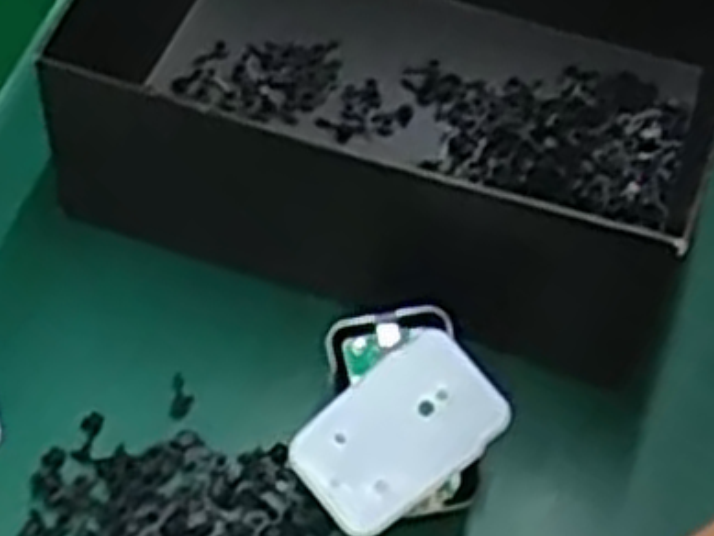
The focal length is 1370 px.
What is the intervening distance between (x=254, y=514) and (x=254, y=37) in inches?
9.10

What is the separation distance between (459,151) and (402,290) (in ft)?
0.293

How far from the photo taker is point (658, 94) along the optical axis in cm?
59.3

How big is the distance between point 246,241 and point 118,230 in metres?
0.056

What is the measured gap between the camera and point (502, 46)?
1.993ft

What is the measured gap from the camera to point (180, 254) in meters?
0.525

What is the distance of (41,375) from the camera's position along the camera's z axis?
0.493 meters

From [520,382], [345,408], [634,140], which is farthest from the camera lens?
[634,140]

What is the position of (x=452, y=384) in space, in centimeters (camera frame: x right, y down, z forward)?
(3.2, 3.9, 45.8)

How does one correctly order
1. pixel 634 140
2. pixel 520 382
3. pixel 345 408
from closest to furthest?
pixel 345 408 < pixel 520 382 < pixel 634 140

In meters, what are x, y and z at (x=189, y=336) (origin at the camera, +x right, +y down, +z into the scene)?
(-0.062, 0.026, 0.511)

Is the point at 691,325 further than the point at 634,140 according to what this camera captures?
No

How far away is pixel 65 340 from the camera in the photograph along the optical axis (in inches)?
19.82

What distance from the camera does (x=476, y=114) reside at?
0.577 meters

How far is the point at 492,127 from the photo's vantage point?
0.571m

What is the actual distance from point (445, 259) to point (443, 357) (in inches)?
1.46

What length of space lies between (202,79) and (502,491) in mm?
223

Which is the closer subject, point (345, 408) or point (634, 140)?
point (345, 408)

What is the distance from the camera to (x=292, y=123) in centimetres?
57.6

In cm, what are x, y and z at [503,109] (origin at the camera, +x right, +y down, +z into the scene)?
(6.2, -6.8, 58.0)

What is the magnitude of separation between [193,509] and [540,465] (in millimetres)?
122

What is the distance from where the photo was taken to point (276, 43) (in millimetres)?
600
